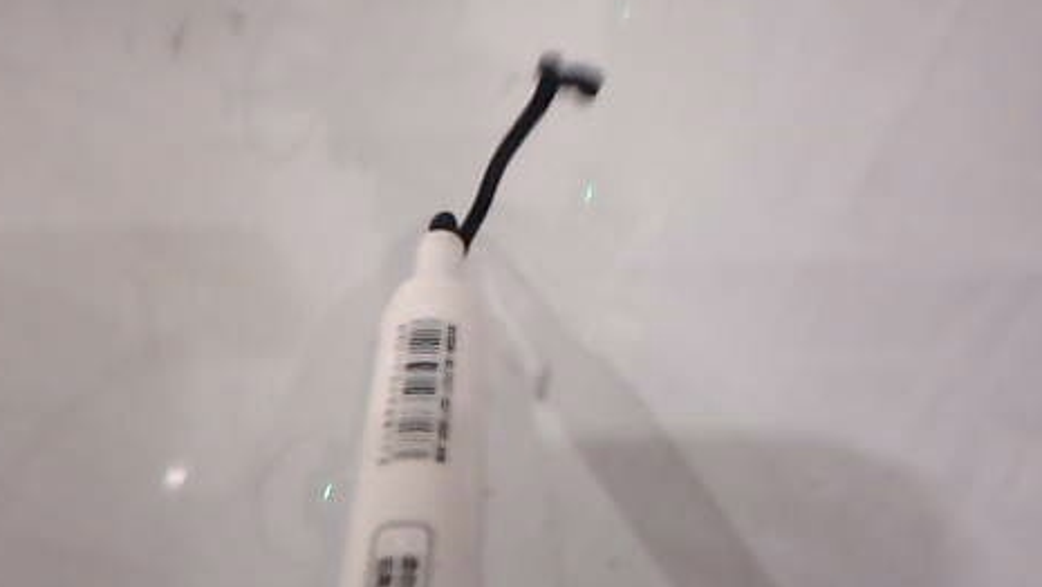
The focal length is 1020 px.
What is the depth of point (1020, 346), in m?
0.14
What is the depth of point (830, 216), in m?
0.14
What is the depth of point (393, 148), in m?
0.17
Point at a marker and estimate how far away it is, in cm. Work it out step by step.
Pixel: (404, 525)
Edge pixels: (349, 535), (478, 551)
Size in pixels = √((478 - 349)² + (551 - 535)²) = 130 px
Physical size ≈ 1.4 cm
Distance = focal length · physical size / size in pixels = 1020 · 1.4 / 130 = 11.0 cm
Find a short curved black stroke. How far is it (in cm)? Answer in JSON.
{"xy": [503, 153], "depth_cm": 16.0}
